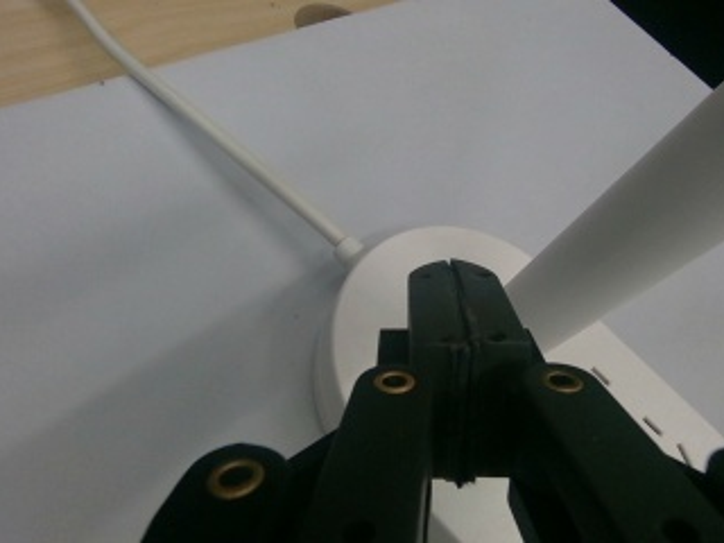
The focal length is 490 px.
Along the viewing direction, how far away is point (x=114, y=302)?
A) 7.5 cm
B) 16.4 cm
B)
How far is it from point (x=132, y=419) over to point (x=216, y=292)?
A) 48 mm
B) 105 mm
A)
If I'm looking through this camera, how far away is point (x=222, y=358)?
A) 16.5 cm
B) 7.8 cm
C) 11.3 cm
A)
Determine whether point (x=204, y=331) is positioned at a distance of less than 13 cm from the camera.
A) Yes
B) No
B)
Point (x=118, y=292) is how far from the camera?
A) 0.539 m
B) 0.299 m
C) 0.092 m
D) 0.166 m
D)
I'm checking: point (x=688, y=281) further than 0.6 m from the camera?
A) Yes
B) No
B)
